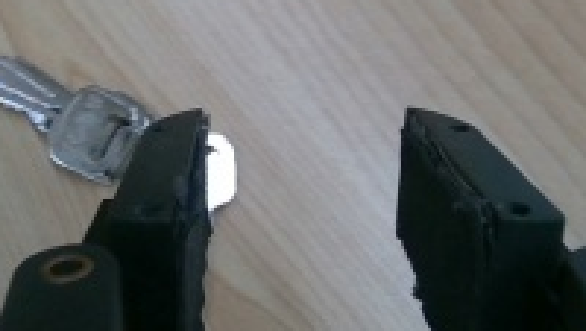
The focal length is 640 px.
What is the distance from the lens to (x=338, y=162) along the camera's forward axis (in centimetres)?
18.6

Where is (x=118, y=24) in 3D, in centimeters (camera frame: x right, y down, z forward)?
(-5.4, -4.4, 19.2)

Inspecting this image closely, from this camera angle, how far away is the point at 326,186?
0.184m

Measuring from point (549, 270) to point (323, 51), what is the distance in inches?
5.11

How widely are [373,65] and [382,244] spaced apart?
0.177 ft

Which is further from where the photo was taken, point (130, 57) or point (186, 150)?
point (130, 57)

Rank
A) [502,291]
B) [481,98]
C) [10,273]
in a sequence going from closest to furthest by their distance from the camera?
1. [502,291]
2. [10,273]
3. [481,98]

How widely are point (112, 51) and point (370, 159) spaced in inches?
3.32

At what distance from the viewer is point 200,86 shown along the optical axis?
0.189 metres

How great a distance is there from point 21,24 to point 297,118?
3.56 inches

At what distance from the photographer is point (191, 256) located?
8.0 centimetres

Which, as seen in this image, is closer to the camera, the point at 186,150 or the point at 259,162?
the point at 186,150

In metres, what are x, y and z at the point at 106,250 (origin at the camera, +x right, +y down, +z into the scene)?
(-0.021, 0.010, 0.073)

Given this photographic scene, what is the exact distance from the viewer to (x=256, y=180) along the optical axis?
183 millimetres

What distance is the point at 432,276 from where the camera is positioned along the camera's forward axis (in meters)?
0.092

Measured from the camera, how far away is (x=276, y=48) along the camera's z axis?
0.636ft

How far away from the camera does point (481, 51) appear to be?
19.8 centimetres

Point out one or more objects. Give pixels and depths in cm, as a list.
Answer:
- keys (71,118): 18.3 cm
